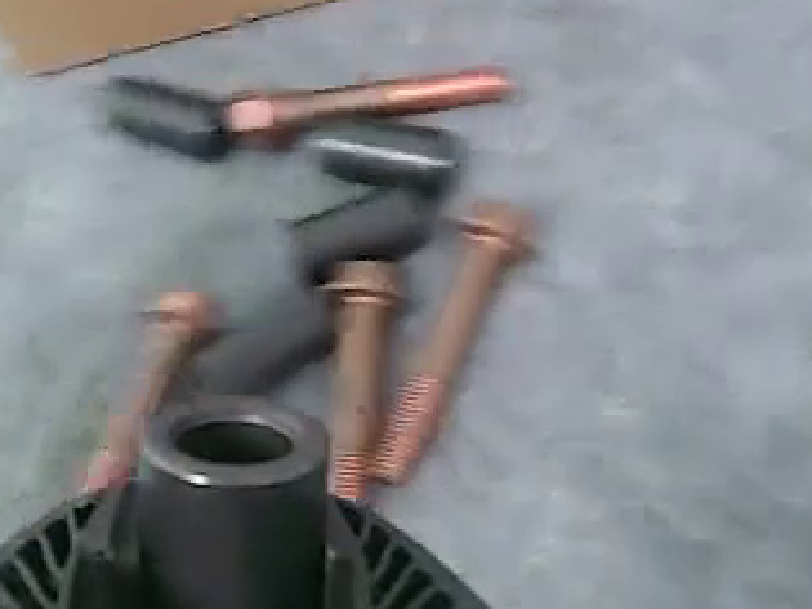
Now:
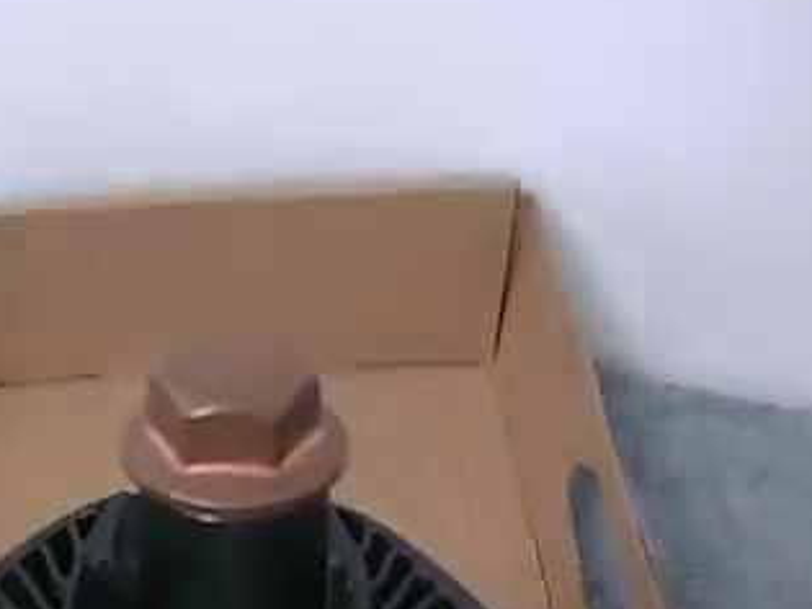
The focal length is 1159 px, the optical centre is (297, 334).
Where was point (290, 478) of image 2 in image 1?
moved
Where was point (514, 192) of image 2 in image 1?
out of view
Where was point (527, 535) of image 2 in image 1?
out of view
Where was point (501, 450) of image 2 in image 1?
out of view
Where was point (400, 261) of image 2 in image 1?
out of view
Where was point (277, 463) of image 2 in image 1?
moved
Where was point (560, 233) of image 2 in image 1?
out of view
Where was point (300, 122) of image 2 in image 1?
out of view
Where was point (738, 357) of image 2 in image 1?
out of view
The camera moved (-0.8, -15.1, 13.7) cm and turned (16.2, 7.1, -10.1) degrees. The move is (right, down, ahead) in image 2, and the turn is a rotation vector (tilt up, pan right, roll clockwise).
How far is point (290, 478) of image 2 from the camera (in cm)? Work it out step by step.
In image 1: it moved, so can't triangulate
Depth ≈ 11.5 cm
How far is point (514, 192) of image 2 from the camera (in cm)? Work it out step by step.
In image 1: out of view, so can't triangulate
Depth ≈ 31.4 cm
